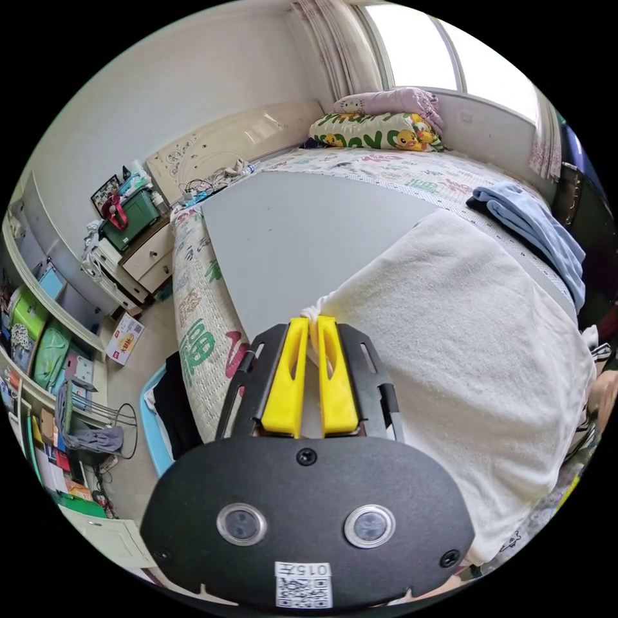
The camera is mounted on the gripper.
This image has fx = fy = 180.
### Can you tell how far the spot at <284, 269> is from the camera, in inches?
It's 13.9 in away.

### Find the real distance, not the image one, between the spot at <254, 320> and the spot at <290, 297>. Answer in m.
That's roughly 0.072 m.

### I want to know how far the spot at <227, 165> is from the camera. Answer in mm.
It's 1405 mm away.

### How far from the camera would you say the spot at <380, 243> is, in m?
0.331 m or so.

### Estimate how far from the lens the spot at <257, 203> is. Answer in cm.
Looks like 65.9 cm.

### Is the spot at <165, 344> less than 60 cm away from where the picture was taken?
No.

